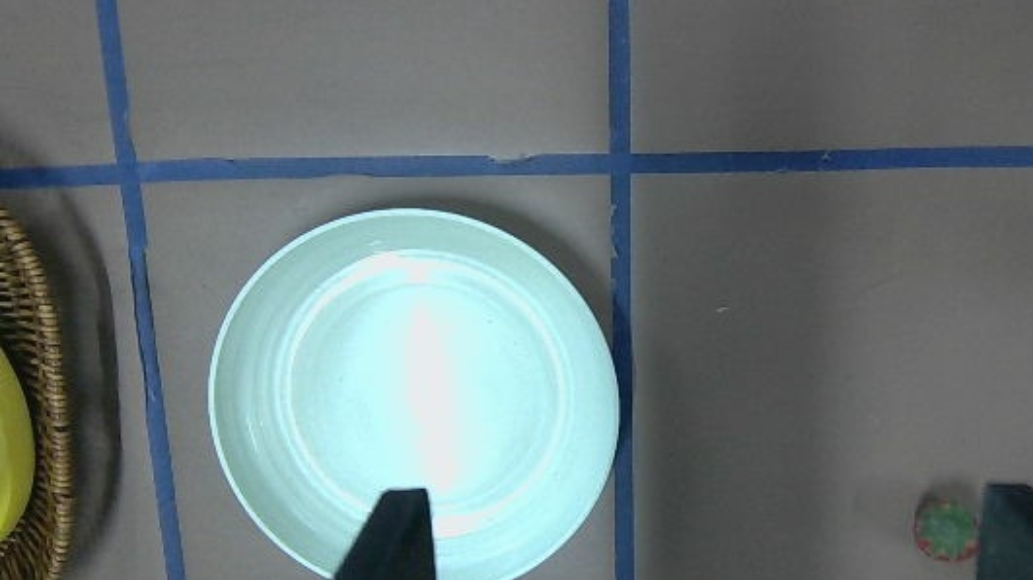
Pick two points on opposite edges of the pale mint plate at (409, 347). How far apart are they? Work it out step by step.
Real size ≈ 19.8 cm
Opposite edges: (213, 363), (617, 435)
Size in pixels = √((617 - 213)² + (435 - 363)²) = 410 px
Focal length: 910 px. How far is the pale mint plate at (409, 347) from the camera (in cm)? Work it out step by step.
Distance = focal length × real size / size in pixels = 910 × 19.8 / 410 = 43.9 cm
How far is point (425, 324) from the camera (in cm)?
45.0
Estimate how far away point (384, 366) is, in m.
0.454
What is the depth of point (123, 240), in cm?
44.6
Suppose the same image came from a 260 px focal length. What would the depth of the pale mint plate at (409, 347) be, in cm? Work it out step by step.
Distance = focal length × real size / size in pixels = 260 × 19.8 / 410 = 12.6 cm
